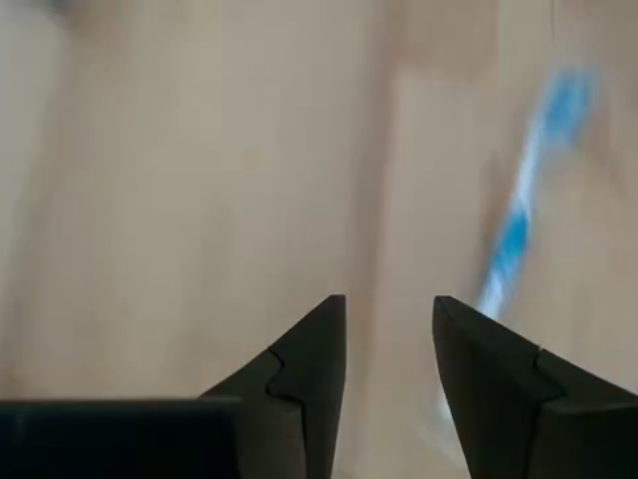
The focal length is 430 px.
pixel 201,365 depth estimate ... 169 millimeters
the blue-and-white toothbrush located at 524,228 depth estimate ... 186 millimeters
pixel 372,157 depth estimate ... 185 millimeters
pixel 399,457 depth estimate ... 171 millimeters
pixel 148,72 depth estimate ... 182 millimeters
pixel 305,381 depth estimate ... 65 millimeters
